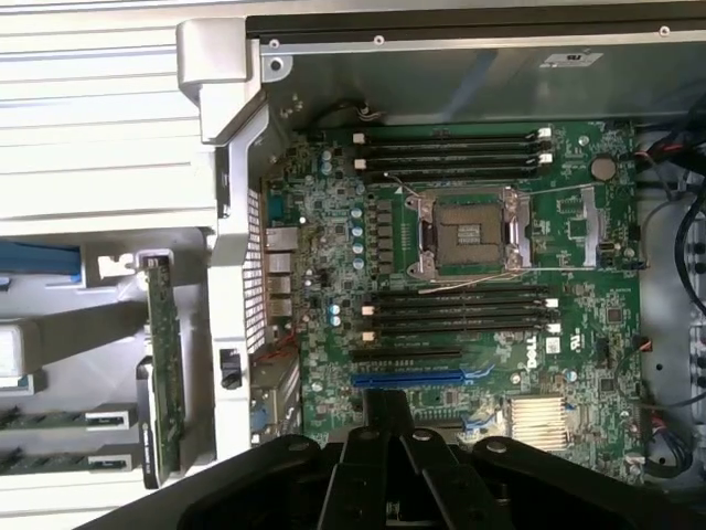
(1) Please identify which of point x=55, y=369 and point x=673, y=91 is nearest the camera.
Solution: point x=673, y=91
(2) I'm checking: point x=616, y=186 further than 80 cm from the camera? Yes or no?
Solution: no
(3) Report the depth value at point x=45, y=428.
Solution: roughly 34.6 cm
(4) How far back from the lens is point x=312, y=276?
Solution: roughly 35.4 cm
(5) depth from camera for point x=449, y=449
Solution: roughly 10.1 cm
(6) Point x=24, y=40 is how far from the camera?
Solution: roughly 37.7 cm
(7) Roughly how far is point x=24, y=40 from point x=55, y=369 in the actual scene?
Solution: roughly 28.9 cm
